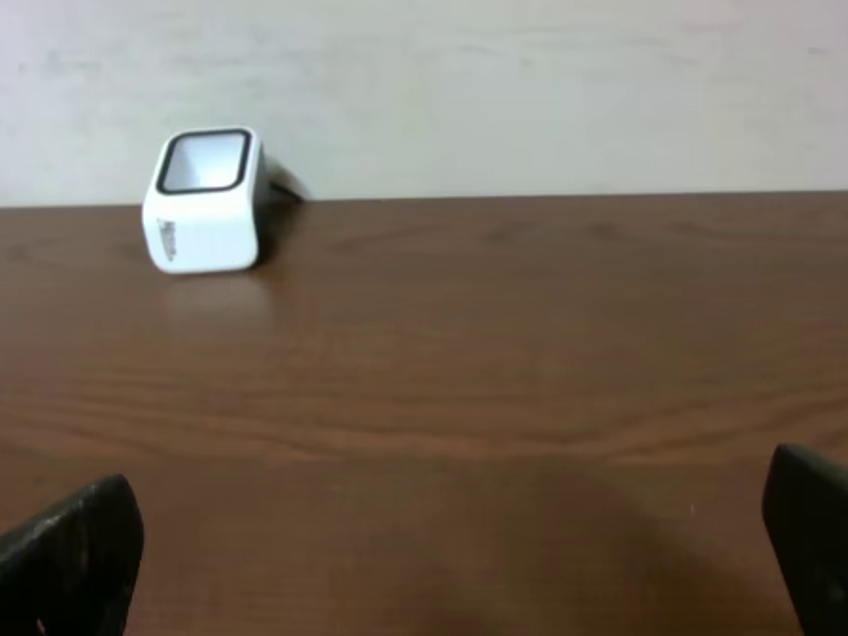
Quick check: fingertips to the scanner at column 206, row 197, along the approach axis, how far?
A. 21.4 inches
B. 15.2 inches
B
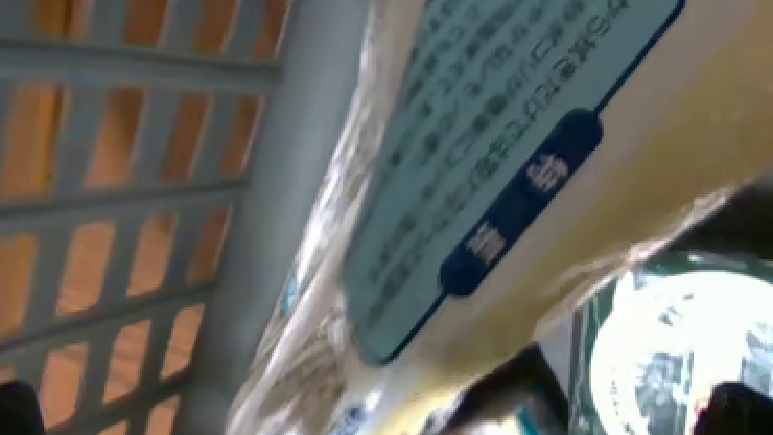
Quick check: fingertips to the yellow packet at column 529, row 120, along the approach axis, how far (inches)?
0.2 inches
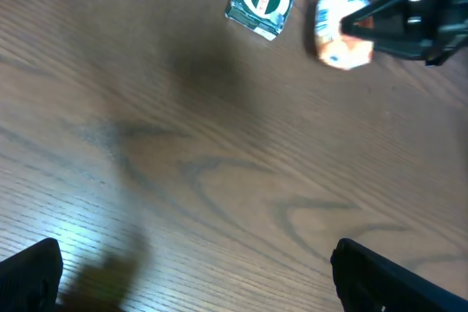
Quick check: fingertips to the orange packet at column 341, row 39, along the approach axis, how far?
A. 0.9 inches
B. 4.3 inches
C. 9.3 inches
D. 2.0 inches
C
